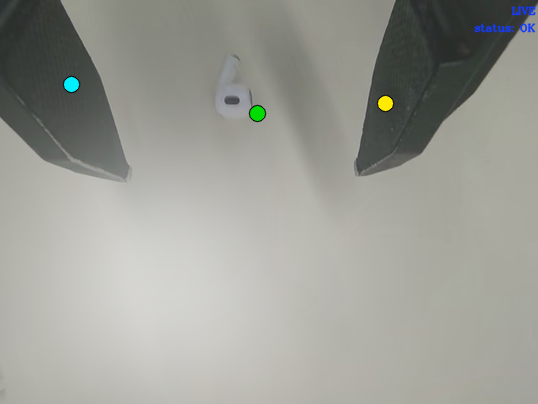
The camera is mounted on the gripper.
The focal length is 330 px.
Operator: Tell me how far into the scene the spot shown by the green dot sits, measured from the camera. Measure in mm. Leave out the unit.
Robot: 137
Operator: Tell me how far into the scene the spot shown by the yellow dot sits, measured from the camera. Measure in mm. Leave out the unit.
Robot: 76
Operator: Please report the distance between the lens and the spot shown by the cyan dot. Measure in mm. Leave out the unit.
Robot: 73
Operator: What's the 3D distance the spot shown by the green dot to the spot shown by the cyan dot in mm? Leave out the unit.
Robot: 76
